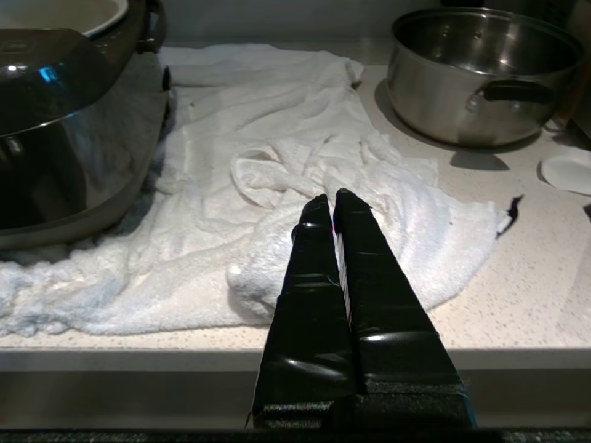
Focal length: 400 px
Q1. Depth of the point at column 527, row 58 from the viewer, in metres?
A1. ~0.577m

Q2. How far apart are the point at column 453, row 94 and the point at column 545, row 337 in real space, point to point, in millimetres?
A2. ~295mm

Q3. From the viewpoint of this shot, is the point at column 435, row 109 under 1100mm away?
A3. yes

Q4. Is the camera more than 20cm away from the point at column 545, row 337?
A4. yes

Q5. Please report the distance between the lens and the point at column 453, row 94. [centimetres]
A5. ~47.9cm

